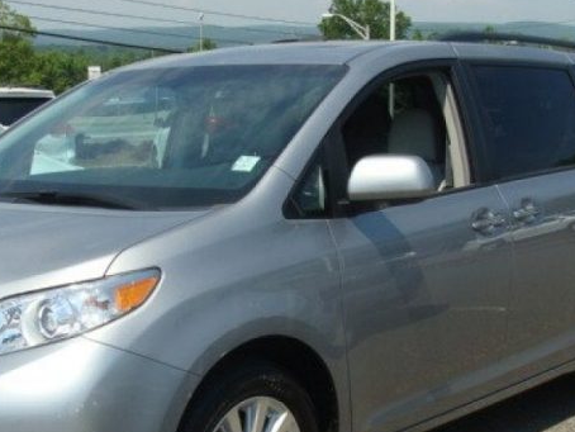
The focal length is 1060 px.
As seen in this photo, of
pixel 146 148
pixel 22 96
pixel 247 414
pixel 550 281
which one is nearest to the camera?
pixel 247 414

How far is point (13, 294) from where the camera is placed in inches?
122

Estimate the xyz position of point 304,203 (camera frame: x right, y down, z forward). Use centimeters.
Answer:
(6, -4, 380)

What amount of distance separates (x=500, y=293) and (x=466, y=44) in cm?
118

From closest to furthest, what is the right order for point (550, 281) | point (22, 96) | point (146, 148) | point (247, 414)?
point (247, 414) < point (146, 148) < point (550, 281) < point (22, 96)

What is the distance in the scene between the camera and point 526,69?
17.2ft

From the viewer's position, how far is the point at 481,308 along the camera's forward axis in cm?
445

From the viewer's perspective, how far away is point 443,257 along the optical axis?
4.24 meters

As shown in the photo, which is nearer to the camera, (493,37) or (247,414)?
(247,414)

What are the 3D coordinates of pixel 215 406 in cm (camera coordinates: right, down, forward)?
(-22, 59, 328)

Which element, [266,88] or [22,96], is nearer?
[266,88]

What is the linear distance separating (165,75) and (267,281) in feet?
4.91

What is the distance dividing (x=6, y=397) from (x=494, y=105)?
2791 mm

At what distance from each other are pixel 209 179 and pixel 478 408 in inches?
65.5

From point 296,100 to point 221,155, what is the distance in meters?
0.39

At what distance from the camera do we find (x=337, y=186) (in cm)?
391

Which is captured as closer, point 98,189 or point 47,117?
point 98,189

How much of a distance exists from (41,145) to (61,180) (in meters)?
0.50

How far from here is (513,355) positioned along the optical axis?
4737 mm

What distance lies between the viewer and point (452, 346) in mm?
4305

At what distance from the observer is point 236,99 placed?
4.22 meters

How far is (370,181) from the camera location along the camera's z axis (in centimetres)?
381

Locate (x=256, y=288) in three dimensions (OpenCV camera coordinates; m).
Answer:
(-0.10, 0.23, 3.44)
